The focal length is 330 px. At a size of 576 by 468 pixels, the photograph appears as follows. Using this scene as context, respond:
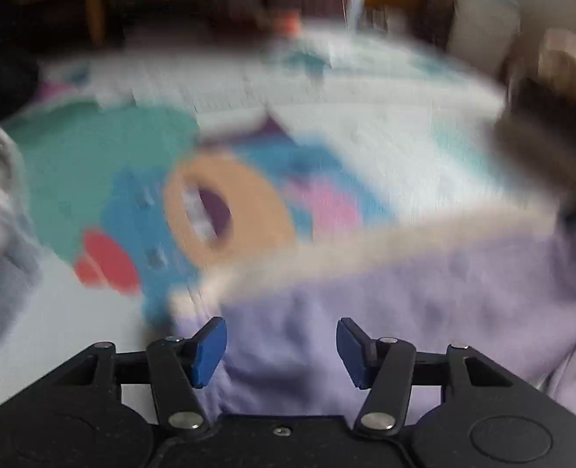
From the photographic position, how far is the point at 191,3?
0.831 m

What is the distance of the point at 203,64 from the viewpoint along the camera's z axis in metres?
0.550

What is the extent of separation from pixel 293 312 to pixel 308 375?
0.047m

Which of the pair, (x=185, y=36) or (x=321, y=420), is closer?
(x=321, y=420)

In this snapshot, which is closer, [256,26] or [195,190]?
[195,190]

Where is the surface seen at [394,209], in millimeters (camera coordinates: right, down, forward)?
(106, -25, 310)

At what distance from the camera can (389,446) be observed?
51 millimetres

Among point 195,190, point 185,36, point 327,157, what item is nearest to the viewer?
point 195,190

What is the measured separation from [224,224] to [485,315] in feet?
0.774

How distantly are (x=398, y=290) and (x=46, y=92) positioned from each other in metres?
0.673

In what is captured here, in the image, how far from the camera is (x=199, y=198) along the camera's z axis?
28.3 cm

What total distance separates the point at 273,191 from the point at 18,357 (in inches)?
10.18

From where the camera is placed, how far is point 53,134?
34.2cm

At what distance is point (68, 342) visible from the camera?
6.74 inches

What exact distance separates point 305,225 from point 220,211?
0.074 m

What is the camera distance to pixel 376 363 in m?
0.093

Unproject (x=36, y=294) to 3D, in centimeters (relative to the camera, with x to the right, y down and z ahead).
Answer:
(-19.2, 4.3, 18.9)

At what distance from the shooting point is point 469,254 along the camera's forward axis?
0.927 feet

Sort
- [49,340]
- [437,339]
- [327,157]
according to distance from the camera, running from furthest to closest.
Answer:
[327,157] → [437,339] → [49,340]

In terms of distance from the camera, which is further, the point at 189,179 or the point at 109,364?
the point at 189,179

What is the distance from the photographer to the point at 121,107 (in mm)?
399

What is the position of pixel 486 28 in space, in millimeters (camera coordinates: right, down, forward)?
(867, -914, 998)

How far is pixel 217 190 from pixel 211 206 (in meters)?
0.024
